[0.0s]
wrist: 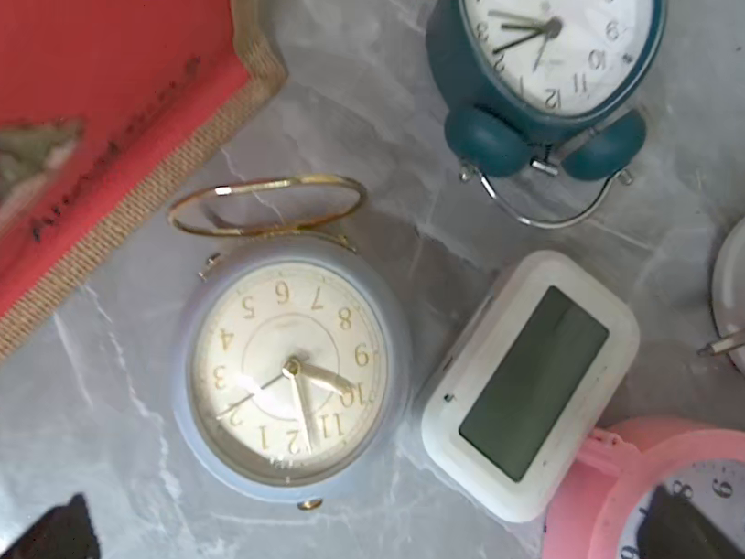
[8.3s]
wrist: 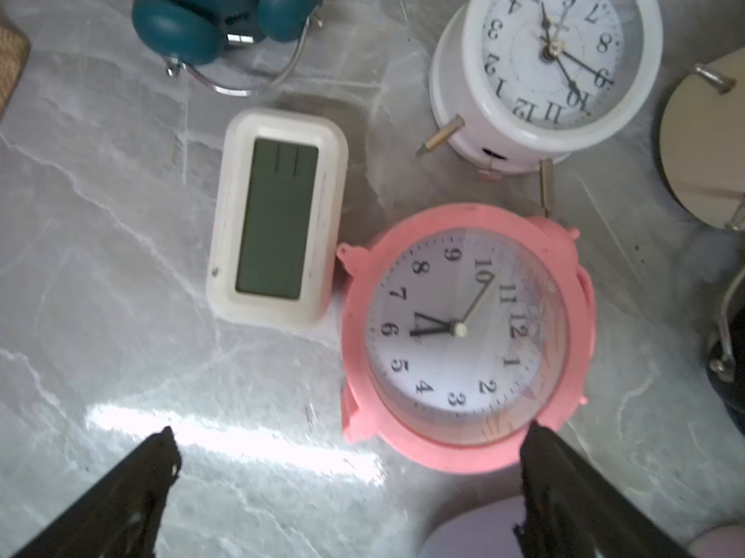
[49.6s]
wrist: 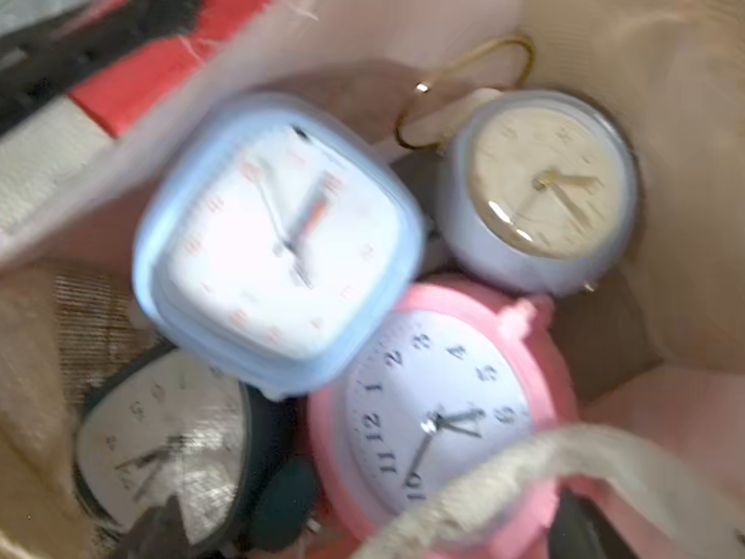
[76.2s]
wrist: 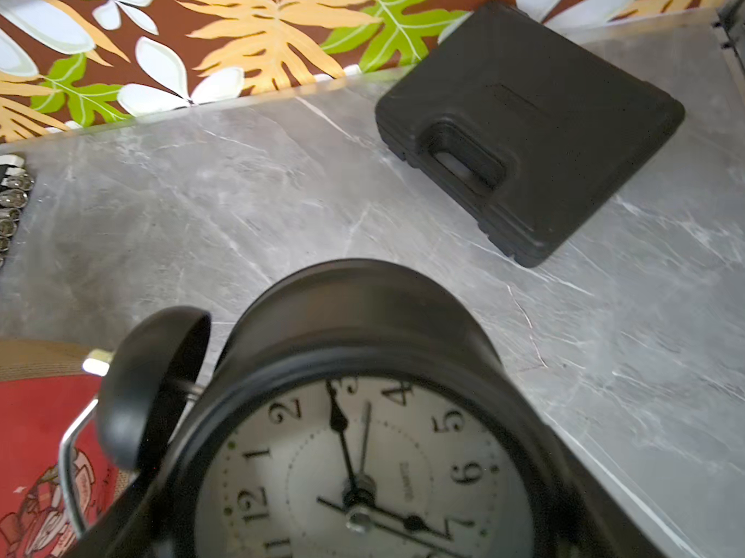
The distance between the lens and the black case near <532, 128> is 35.2 centimetres.
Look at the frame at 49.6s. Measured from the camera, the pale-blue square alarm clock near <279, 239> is 21.7 centimetres away.
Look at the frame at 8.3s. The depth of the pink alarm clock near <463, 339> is 16.6 centimetres.
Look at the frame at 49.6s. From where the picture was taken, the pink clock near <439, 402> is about 25.1 centimetres away.
